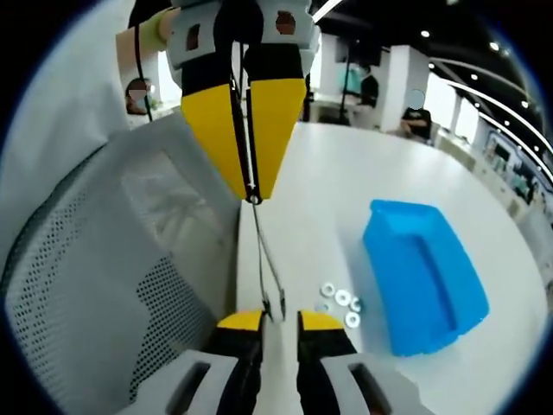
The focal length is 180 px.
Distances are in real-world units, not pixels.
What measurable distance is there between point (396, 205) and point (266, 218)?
169mm

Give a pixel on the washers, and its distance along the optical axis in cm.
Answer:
[343, 298], 16.1 cm

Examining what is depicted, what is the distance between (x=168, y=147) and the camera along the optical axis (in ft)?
0.556

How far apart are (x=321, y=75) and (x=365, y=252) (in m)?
4.301

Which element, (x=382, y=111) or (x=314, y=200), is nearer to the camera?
(x=314, y=200)

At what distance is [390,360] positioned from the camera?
0.108 m

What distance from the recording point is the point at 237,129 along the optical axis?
0.194 feet

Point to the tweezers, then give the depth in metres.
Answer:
(260, 251), 0.201 metres

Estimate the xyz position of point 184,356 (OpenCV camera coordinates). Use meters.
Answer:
(-0.034, 0.048, 0.045)

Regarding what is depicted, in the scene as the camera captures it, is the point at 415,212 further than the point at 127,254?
Yes

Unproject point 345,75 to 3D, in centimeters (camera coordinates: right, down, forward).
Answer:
(67.5, -148.5, 133.5)

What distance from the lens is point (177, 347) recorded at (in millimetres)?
118

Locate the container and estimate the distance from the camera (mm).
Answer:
(423, 277), 169 mm

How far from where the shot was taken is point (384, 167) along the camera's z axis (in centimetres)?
39.0

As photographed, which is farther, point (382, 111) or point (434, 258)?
point (382, 111)

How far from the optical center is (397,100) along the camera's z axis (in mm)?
2615

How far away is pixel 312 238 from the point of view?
219 millimetres

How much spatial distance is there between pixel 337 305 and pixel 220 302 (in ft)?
0.397

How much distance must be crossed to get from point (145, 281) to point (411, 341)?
243 mm

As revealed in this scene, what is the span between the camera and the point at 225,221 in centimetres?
24.1
